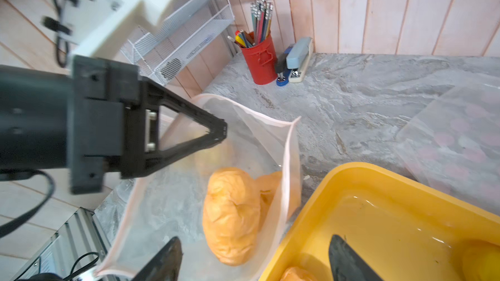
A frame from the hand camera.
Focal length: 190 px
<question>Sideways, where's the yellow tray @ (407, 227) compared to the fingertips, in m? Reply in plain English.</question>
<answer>Centering the tool tip on the yellow tray calls for a sideways translation of 0.210 m right.</answer>
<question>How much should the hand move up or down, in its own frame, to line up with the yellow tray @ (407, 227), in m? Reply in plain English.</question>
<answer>The gripper's vertical error to the yellow tray @ (407, 227), expressed in its own frame, is 0.129 m down.</answer>
